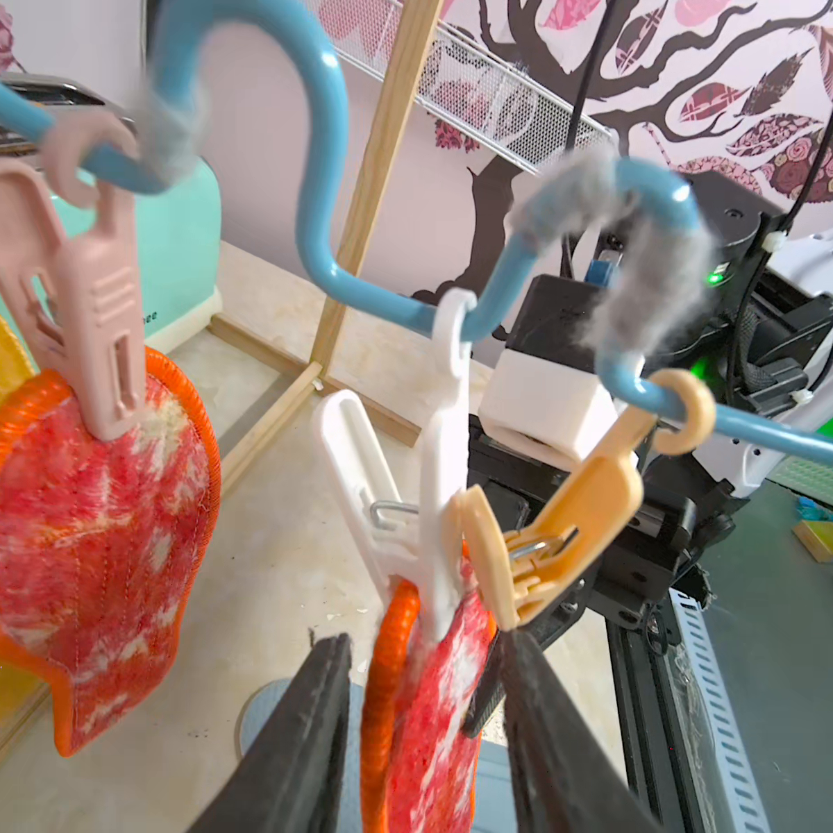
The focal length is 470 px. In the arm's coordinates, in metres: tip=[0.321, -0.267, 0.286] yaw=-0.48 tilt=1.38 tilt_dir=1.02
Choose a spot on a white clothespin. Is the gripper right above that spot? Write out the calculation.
White clothespin: at (410, 548)
Where the gripper would land: (411, 673)
Offset right in the picture ~ -0.007 m
Offset up in the picture ~ 0.015 m
Picture right, in the arm's axes = (cos(yaw), sin(yaw)) = (cos(-0.48), sin(-0.48)) = (0.887, -0.462)
Picture up, in the arm's axes = (-sin(yaw), cos(yaw)) = (0.462, 0.887)
Move = offset right * picture right + offset up * picture up = -0.007 * (0.887, -0.462) + 0.015 * (0.462, 0.887) = (0.001, 0.017) m
New position = tip + move = (0.321, -0.267) + (0.001, 0.017) = (0.322, -0.250) m
Length of the move = sqrt(0.001**2 + 0.017**2) = 0.017 m
Lined up (within 0.02 m)? 0.017 < 0.02, so yes
